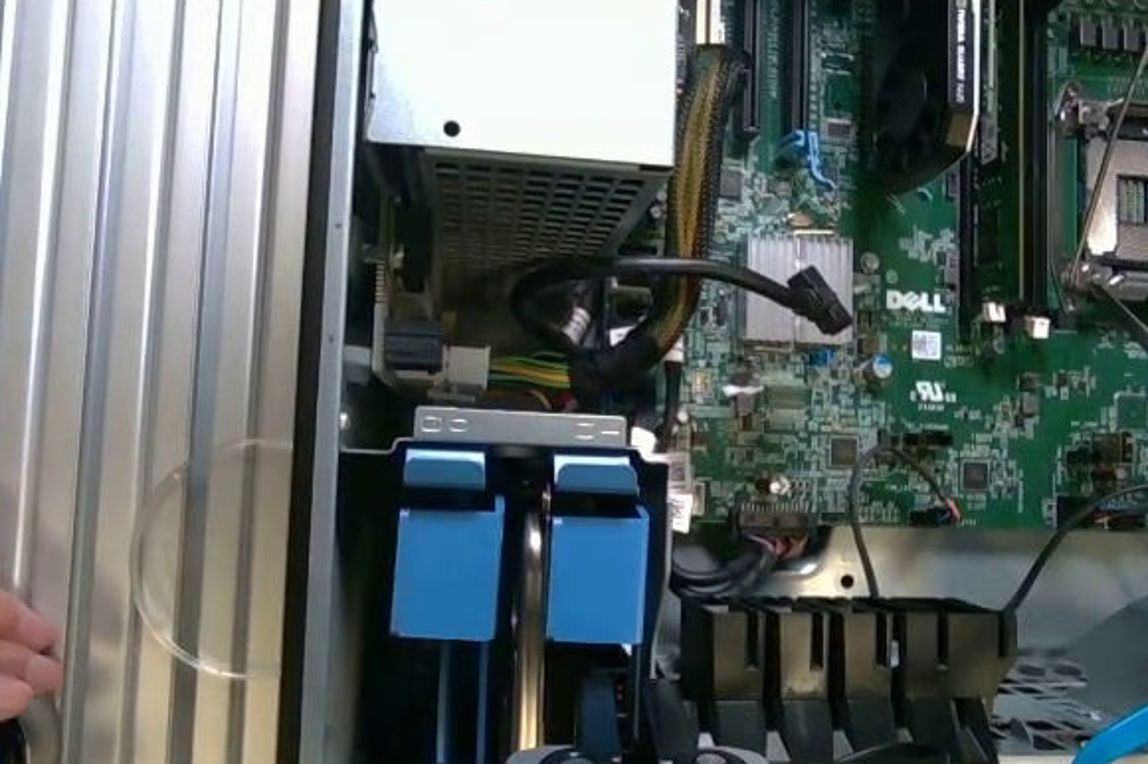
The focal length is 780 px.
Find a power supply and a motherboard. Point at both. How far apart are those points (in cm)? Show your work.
Power supply: pixel (523, 48), depth ~ 15.9 cm
Motherboard: pixel (925, 402), depth ~ 32.4 cm
Offset in the image plane ~ 17.3 cm
Depth offset = 32.4 - 15.9 = 16.5 cm
Distance = sqrt(offset in the image plane**2 + depth offset**2) = sqrt(17.3**2 + 16.5**2) = 23.9 cm
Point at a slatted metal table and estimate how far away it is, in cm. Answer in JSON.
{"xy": [135, 224], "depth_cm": 31.2}
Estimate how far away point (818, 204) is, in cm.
32.2
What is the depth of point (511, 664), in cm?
17.3
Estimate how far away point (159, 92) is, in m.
0.32
